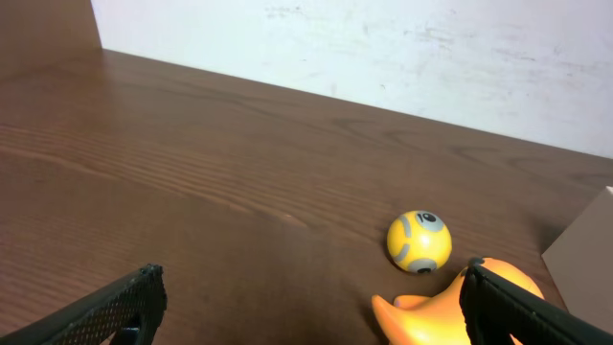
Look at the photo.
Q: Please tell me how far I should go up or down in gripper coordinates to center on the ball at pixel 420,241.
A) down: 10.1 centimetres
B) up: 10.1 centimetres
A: A
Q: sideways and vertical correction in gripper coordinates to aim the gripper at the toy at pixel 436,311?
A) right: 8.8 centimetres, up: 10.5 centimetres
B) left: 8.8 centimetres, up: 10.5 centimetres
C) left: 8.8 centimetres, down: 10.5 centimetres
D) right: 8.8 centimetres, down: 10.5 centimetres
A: D
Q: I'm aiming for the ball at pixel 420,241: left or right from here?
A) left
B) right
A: B
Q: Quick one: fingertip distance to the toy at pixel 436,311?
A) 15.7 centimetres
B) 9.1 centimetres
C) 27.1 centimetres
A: A
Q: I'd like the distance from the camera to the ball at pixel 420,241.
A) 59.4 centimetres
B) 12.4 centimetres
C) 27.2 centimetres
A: C
